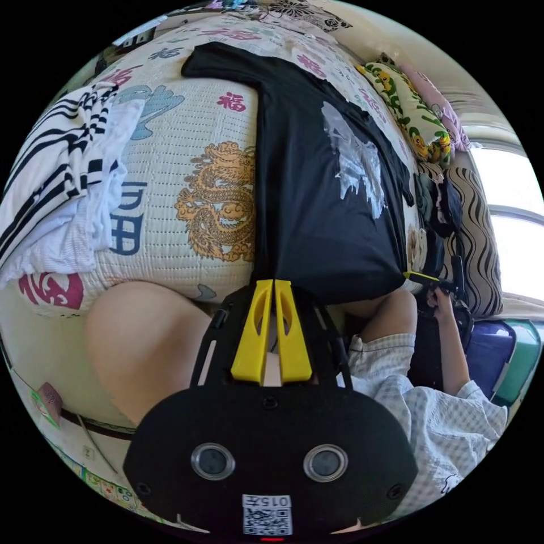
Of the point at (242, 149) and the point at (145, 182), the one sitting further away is the point at (242, 149).
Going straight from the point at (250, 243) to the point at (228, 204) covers 66 mm.
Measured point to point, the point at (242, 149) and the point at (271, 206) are 110 mm apart.
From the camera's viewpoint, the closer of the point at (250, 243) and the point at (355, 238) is the point at (250, 243).
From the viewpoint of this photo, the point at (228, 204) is 208 mm away.
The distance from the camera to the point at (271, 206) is 237 mm.
